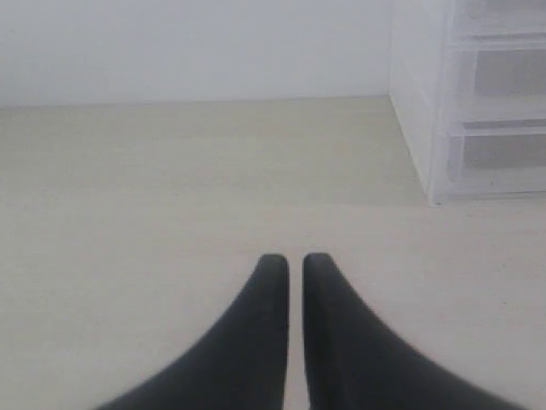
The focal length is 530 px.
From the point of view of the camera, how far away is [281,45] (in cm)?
63.8

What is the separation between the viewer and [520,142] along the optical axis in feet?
1.437

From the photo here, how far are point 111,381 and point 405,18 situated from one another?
0.421m

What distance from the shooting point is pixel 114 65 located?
26.25 inches

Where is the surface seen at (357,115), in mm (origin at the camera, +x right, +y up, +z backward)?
(101, 107, -626)

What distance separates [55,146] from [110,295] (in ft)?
0.908

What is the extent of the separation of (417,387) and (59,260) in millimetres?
419

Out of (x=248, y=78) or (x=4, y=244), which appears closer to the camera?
(x=4, y=244)

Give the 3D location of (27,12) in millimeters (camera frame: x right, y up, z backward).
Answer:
(-290, 229, -635)

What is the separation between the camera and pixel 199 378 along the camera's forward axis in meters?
0.068

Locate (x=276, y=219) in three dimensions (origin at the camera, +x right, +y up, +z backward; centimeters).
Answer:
(0.3, -1.3, -46.4)

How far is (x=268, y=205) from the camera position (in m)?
0.484

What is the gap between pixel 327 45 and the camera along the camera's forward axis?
2.079 feet

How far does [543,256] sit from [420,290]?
0.105m

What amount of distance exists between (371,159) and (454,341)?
9.42 inches

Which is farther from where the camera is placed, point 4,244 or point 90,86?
point 90,86

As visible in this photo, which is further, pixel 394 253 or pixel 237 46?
pixel 237 46

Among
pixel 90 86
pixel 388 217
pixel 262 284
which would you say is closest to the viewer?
pixel 262 284

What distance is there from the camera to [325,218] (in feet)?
1.512

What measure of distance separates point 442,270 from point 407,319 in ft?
0.194

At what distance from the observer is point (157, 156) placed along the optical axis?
1.880ft

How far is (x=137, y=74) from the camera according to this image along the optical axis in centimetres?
67.3

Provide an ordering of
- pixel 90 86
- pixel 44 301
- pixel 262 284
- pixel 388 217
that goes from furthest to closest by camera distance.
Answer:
pixel 90 86, pixel 388 217, pixel 44 301, pixel 262 284
